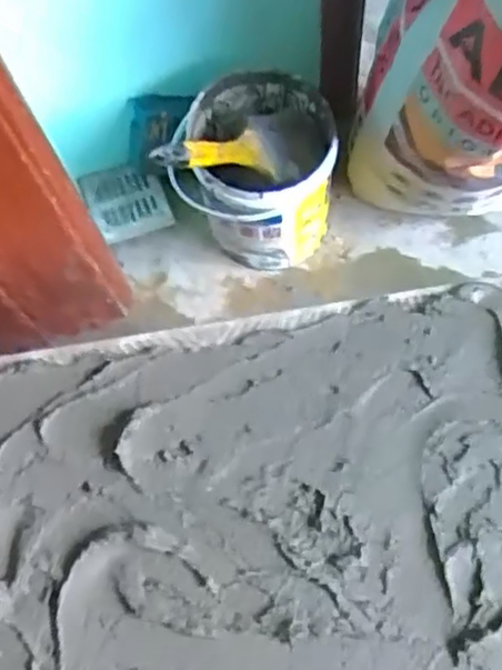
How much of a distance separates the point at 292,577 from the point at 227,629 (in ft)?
0.213

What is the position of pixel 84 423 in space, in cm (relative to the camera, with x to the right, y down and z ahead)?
(-13.9, 7.7, 64.5)

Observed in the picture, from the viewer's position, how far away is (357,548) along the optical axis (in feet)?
1.930

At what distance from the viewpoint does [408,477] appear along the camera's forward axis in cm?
60.3

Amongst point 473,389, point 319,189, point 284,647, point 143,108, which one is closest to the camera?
point 284,647

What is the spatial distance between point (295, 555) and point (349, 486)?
0.071m

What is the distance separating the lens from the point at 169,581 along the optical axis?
23.37 inches

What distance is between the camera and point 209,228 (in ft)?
3.380

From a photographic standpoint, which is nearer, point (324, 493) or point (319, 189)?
point (324, 493)

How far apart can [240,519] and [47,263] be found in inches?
14.70

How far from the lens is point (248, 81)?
94.5 centimetres

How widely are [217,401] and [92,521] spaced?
0.141 metres

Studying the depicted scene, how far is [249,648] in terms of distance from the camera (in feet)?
1.876

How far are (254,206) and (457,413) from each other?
1.211 ft

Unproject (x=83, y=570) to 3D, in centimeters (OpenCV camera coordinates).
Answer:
(-13.2, 18.9, 60.0)

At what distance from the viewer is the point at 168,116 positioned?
0.989 meters

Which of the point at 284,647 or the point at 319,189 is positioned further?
the point at 319,189

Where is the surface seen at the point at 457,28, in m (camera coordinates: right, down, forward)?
(0.184, -0.271, 0.657)

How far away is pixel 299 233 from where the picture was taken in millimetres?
969

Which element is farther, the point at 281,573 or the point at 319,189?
the point at 319,189

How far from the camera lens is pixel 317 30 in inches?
39.33

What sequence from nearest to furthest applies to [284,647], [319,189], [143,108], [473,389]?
1. [284,647]
2. [473,389]
3. [319,189]
4. [143,108]

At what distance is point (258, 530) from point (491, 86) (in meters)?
0.442
